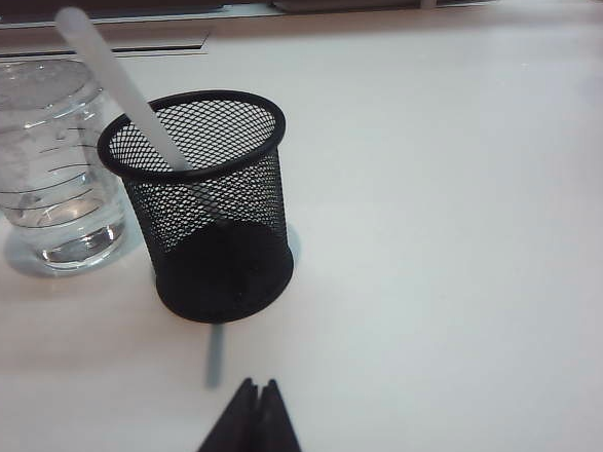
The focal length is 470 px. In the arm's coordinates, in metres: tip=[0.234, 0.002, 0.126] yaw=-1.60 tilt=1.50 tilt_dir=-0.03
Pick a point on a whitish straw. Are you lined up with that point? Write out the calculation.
Whitish straw: pixel (114, 85)
Where the gripper would land, going straight down: below the picture
Error right in the picture ≈ -0.047 m
Error up in the picture ≈ 0.078 m
Picture right, in the arm's axes = (cos(yaw), sin(yaw)) = (cos(-1.60), sin(-1.60)) = (-0.029, -1.000)
Picture up, in the arm's axes = (-sin(yaw), cos(yaw)) = (1.000, -0.029)
Move = error right * picture right + error up * picture up = -0.047 * (-0.029, -1.000) + 0.078 * (1.000, -0.029) = (0.079, 0.045) m
New position = tip + move = (0.234, 0.002) + (0.079, 0.045) = (0.313, 0.047) m
Length of the move = sqrt(0.079^2 + 0.045^2) = 0.091 m
Lined up (within 0.02 m)? 0.091 >= 0.02, so no
